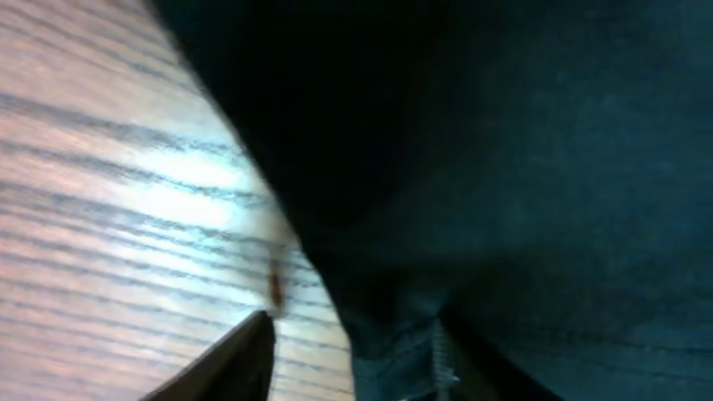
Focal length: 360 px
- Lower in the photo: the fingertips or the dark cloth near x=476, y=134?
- The fingertips
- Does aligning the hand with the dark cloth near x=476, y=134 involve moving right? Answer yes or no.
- Yes
